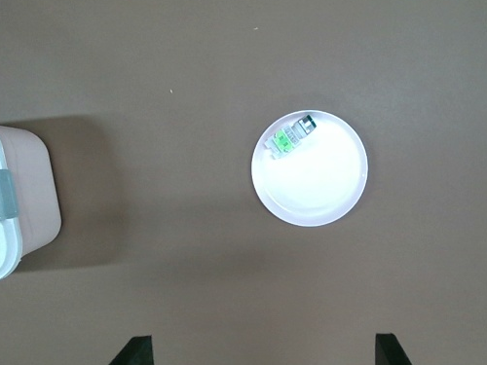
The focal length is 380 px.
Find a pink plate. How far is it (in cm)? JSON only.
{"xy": [318, 189], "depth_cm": 61.8}
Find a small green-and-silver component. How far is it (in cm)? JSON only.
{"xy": [291, 135], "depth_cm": 58.1}
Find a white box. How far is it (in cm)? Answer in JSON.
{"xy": [6, 203], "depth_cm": 48.8}
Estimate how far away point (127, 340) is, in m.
0.677
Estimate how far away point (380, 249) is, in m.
0.630
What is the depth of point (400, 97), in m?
0.591
